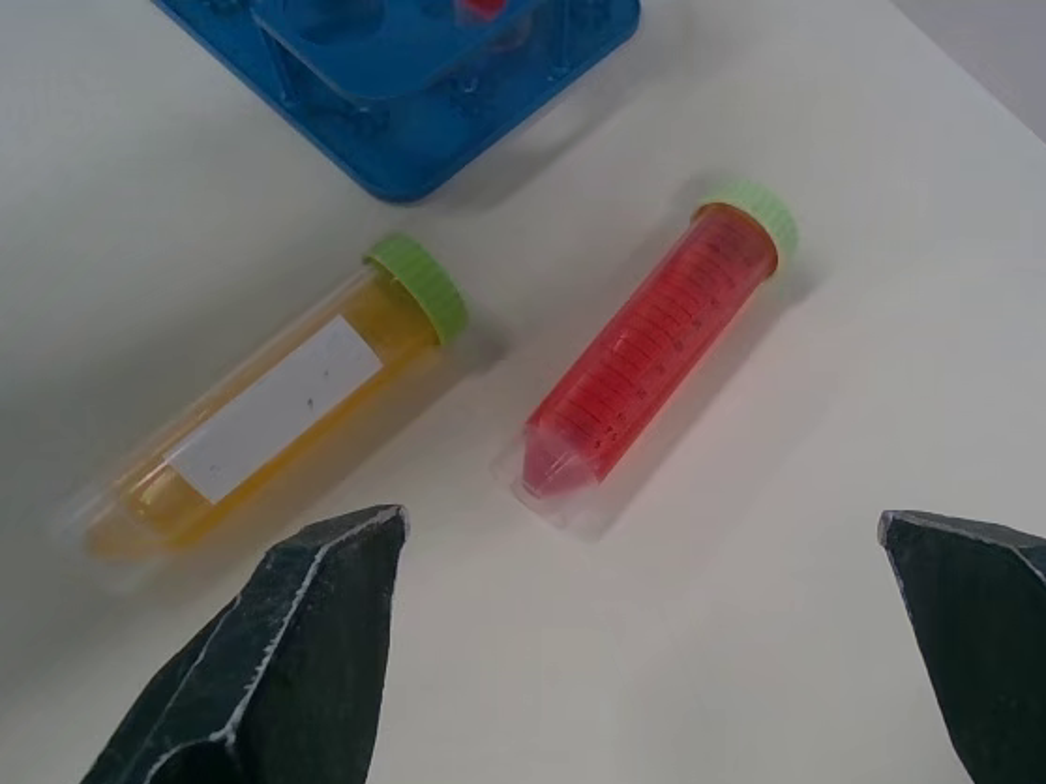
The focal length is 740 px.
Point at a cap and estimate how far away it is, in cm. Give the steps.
Position in the image: (398, 254)
Edge pixels: (383, 240), (462, 328)
Size in pixels = √((462 - 383)² + (328 - 240)²) = 118 px
Real size ≈ 3.5 cm
Distance = focal length × real size / size in pixels = 740 × 3.5 / 118 = 21.9 cm
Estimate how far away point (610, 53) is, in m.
0.295
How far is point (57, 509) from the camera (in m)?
0.213
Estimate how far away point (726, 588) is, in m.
0.232
